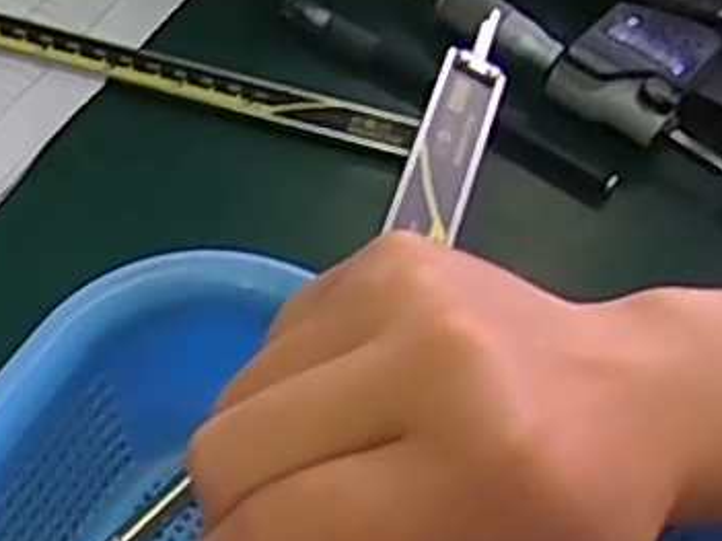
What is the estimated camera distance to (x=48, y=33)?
40.9 cm

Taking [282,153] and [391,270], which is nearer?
[391,270]

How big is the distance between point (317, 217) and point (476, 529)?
0.255 metres

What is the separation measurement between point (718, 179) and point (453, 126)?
16.3 cm

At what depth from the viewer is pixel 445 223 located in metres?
0.265

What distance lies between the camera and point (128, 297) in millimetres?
280

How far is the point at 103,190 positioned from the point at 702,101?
22.1 cm

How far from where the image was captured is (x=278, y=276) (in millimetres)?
289

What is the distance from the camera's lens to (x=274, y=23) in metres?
0.447

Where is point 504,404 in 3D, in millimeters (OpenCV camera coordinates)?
(23, 22, 186)

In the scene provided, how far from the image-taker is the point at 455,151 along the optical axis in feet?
0.919

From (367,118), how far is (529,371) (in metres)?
0.222

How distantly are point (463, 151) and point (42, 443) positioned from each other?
12.5 centimetres

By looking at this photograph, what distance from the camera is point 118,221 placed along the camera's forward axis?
44.6 cm

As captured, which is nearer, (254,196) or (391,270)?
(391,270)

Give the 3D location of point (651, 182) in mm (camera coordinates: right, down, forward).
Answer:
(101, -30, 418)

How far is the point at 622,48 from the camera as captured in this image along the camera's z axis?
0.417 meters

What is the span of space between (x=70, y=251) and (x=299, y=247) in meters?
0.093

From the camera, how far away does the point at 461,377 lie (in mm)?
187

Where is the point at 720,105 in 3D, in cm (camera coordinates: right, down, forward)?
(12.7, -5.8, 42.7)
